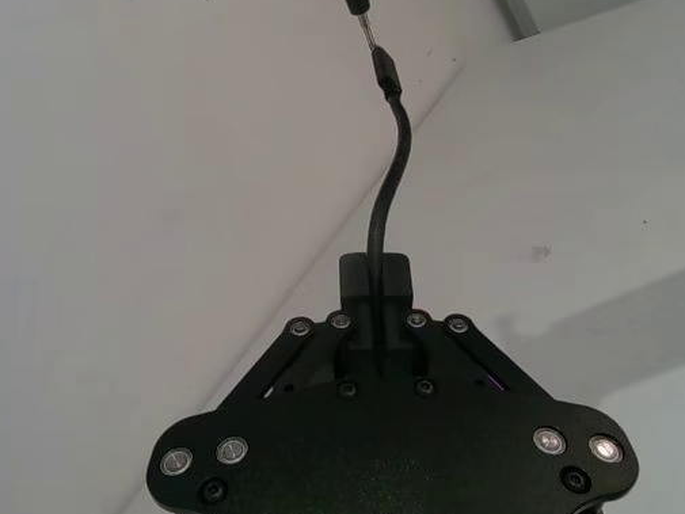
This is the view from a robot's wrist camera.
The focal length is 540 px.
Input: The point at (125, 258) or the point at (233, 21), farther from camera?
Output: the point at (233, 21)
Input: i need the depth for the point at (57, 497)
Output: ~447 millimeters
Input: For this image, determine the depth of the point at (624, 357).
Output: ~355 millimeters
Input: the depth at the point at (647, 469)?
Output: ~291 millimeters
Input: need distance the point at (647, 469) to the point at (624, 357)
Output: ~84 millimeters
